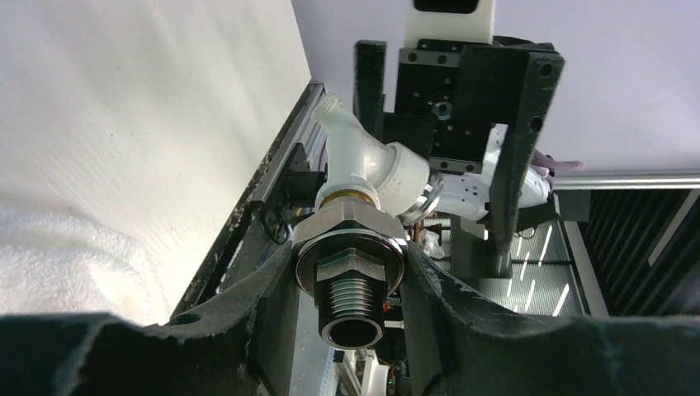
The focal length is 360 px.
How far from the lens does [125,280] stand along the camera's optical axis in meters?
0.231

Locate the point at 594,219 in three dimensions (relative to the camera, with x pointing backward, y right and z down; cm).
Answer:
(-400.8, 271.2, 22.4)

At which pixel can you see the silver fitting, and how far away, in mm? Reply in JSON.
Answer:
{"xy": [351, 247], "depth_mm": 123}

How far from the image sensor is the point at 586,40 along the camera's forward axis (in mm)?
648

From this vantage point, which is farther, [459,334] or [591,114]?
[591,114]

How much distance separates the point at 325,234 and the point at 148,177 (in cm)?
28.7

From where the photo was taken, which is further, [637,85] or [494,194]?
[637,85]

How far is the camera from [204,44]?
0.413 m

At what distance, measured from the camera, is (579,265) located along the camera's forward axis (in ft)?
13.333

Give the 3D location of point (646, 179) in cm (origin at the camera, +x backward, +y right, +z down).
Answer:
(-81.1, 67.0, -4.6)

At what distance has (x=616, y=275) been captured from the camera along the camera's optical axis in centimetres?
358.4

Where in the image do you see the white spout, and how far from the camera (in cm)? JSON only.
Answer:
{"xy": [359, 157], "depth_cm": 17.8}

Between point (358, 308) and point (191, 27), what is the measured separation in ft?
1.380

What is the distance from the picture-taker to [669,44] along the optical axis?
2.070ft

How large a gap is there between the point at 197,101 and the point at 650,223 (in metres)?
3.852

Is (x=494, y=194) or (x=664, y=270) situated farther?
(x=664, y=270)

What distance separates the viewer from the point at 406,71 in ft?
0.832

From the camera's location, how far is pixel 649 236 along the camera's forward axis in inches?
121.73

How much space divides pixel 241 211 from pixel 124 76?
0.232 meters
